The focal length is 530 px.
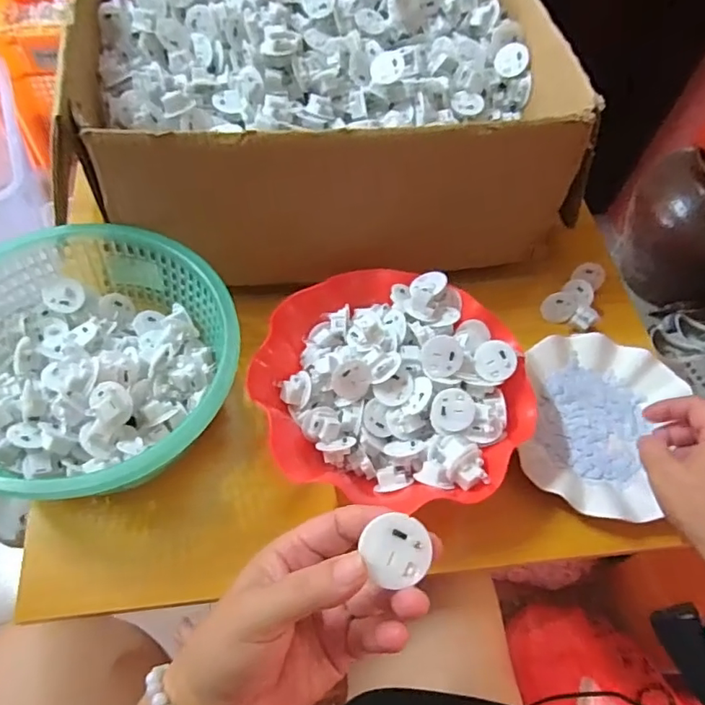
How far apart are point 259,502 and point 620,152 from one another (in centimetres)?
140.1

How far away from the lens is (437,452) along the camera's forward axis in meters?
0.41

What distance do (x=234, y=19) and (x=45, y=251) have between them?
29.4cm

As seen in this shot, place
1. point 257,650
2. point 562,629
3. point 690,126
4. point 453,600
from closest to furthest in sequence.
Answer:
point 257,650, point 453,600, point 562,629, point 690,126

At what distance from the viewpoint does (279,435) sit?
415 mm

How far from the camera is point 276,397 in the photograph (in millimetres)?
441

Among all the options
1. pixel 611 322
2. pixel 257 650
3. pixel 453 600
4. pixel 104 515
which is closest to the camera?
pixel 257 650

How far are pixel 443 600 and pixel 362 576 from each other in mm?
294

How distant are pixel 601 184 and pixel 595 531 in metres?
1.28

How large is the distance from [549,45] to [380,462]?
0.43 metres

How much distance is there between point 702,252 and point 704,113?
29.6 cm

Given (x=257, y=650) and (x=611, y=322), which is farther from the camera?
(x=611, y=322)

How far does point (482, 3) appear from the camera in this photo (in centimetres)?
62.3

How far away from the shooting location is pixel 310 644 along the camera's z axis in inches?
9.93

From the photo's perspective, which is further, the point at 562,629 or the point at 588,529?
the point at 562,629

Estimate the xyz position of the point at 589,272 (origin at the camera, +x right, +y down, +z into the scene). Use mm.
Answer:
(248, -77, 591)

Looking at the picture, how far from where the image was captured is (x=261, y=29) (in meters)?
0.57

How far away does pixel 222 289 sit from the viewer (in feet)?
1.45

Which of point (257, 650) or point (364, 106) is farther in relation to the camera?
point (364, 106)

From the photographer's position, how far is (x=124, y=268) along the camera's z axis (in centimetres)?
49.1

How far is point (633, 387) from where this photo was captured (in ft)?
1.71

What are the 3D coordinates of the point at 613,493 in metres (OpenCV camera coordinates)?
(0.224, 0.126, 0.450)

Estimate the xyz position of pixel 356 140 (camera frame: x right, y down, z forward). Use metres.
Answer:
(0.001, -0.161, 0.452)
